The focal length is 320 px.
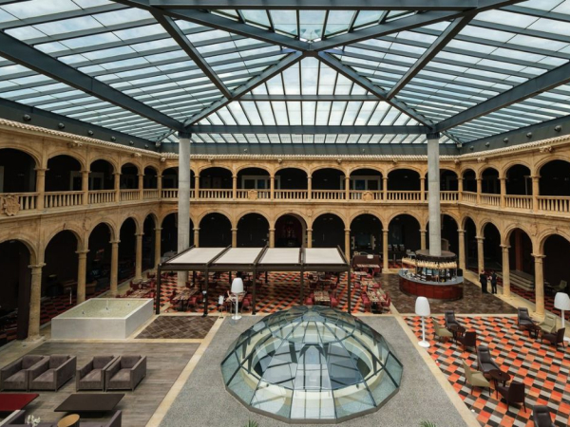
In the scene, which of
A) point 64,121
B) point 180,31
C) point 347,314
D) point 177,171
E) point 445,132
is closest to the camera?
point 180,31

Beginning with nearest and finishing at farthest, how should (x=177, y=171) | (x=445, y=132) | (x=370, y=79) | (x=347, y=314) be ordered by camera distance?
(x=347, y=314) < (x=370, y=79) < (x=445, y=132) < (x=177, y=171)

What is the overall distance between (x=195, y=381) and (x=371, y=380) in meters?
5.37

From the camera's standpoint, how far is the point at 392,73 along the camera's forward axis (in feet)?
42.8

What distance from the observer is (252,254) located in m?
18.8

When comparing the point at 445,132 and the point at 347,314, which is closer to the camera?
the point at 347,314

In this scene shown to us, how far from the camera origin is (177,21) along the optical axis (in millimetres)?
9728

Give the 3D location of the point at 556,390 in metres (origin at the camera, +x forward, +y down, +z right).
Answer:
(9.01, 5.36, 8.21)

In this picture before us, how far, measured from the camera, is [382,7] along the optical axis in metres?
7.87

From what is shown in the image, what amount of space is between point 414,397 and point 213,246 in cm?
2287

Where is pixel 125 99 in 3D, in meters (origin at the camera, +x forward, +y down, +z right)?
(15.40, -5.15, -7.06)

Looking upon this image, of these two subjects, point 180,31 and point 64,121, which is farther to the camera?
point 64,121

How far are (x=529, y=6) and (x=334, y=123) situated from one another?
14.4 meters

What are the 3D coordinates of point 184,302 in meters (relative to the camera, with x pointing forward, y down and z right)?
(17.04, 4.51, -4.98)

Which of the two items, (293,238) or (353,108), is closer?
(353,108)

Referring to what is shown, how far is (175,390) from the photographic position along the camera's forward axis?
990 cm

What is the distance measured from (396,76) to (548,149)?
773cm

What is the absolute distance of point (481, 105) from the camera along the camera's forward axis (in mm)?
14571

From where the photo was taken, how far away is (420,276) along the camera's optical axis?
1828 cm

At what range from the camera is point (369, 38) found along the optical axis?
979cm

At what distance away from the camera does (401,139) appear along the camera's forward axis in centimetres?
2388

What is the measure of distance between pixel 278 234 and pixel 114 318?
1639cm

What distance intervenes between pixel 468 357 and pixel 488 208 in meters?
10.5
